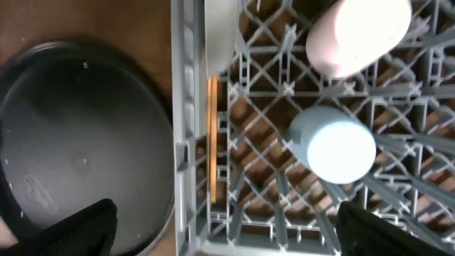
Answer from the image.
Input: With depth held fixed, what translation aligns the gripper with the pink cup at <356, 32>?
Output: Right by 10.7 cm, up by 6.4 cm
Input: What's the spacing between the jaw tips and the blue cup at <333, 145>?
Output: ~14.3 cm
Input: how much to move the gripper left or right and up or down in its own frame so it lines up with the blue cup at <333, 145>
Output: Right by 9.3 cm, down by 2.7 cm
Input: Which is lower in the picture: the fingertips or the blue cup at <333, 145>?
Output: The fingertips
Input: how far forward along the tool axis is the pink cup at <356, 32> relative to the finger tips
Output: ~13.2 cm
